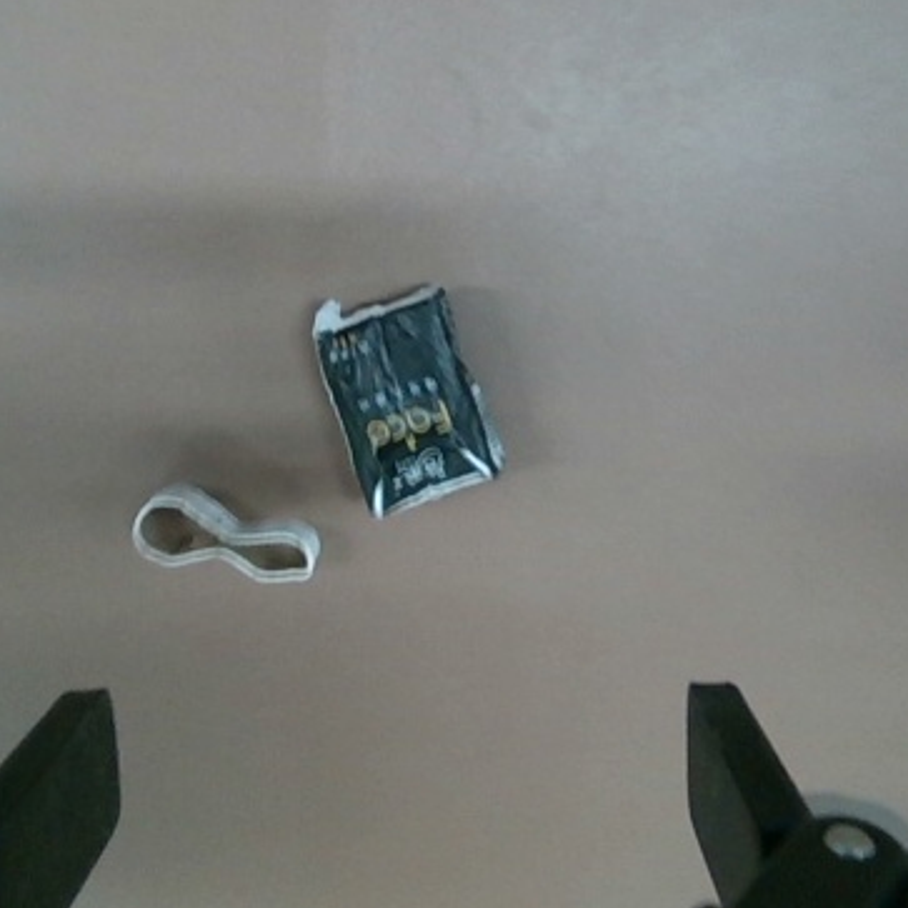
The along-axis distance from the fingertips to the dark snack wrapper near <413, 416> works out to 182 mm.
